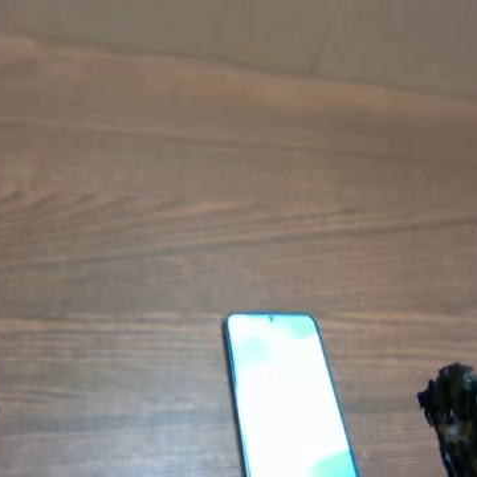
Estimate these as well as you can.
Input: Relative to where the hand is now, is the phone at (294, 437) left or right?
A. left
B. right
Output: B. right
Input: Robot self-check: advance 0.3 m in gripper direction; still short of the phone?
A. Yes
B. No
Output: B. No
